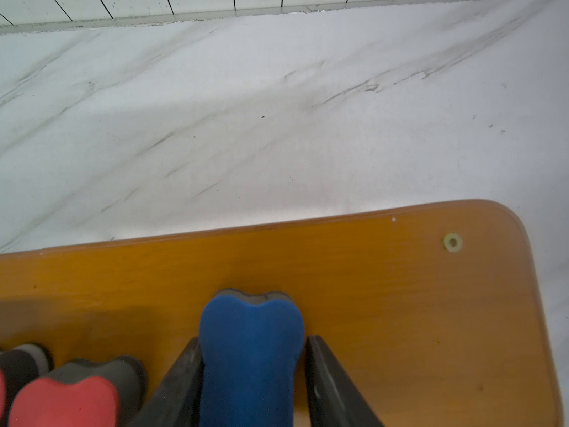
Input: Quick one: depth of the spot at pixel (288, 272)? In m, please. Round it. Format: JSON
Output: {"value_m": 0.11}
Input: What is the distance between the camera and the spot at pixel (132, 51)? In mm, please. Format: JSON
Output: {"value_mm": 261}
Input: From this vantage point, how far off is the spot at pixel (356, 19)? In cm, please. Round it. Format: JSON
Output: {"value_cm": 29}
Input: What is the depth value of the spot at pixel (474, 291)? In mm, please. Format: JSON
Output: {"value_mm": 112}
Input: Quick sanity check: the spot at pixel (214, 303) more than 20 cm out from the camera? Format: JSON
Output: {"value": false}
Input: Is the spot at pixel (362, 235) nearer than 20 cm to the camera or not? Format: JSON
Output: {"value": true}
